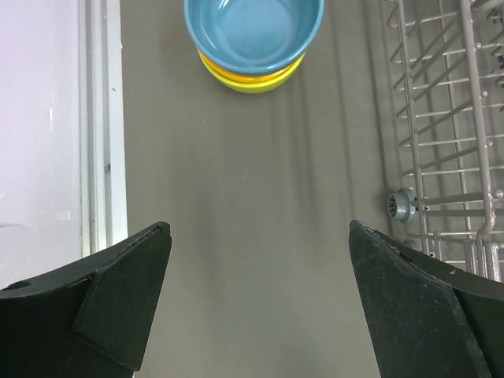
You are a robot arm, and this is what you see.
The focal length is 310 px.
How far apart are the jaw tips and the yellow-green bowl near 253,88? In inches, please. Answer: 7.5 in
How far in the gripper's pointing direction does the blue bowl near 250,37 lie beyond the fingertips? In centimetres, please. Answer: 21.8 cm
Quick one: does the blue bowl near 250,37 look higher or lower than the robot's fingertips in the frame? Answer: higher
